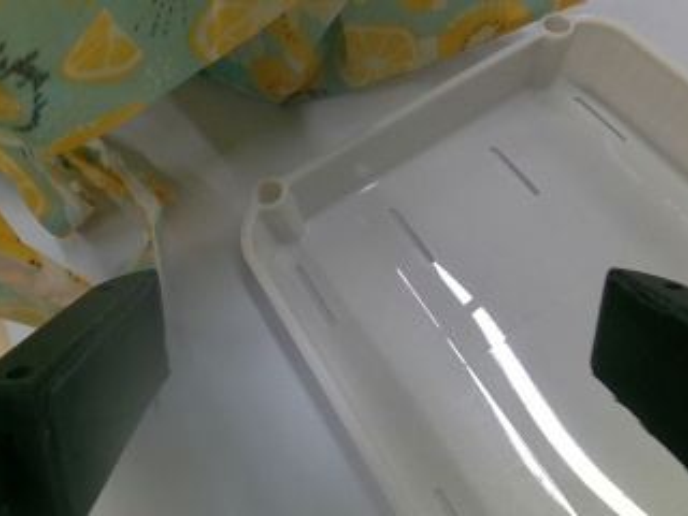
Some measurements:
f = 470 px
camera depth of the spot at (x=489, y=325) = 21.1 cm
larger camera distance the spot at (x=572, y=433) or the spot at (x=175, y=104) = The spot at (x=175, y=104)
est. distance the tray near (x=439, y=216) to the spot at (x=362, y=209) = 3.9 cm
